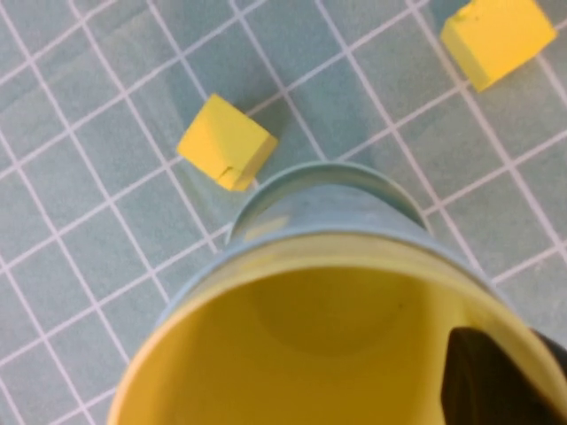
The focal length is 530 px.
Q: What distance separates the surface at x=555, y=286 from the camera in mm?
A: 273 mm
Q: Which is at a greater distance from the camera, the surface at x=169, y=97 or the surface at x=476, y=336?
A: the surface at x=169, y=97
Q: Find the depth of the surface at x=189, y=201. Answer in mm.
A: 302 mm
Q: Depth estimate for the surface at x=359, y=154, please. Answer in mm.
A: 287 mm
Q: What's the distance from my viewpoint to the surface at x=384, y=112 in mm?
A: 284 mm
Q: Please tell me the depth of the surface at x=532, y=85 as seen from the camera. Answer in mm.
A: 273 mm
